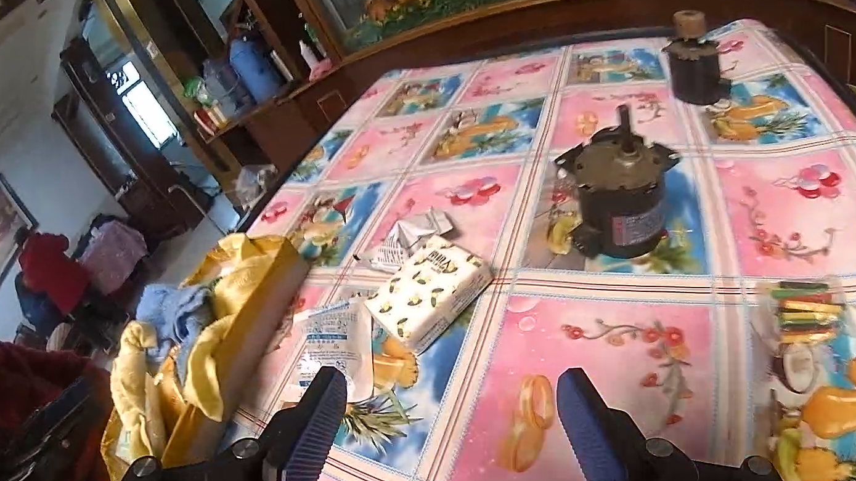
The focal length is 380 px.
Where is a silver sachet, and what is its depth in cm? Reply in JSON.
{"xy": [411, 234], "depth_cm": 28.7}
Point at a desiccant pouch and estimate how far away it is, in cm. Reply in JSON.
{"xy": [331, 342], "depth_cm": 24.6}
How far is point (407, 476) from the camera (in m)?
0.183
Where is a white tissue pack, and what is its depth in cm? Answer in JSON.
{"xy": [432, 295], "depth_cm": 23.0}
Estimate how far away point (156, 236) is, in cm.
327.0
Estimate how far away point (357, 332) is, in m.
0.259
